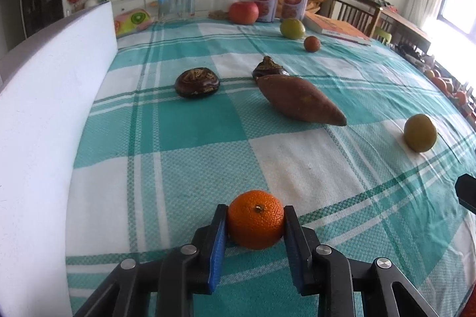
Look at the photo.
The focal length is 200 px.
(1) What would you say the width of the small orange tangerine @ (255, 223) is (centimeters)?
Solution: 3.1 cm
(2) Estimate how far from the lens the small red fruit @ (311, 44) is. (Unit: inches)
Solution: 12.7 in
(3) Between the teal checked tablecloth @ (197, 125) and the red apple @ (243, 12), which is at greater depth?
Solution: The red apple
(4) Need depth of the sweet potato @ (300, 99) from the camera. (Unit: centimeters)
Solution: 17.6 cm
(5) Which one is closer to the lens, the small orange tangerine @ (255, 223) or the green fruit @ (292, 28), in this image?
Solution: The small orange tangerine
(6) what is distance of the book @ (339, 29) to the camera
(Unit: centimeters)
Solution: 46.3 cm
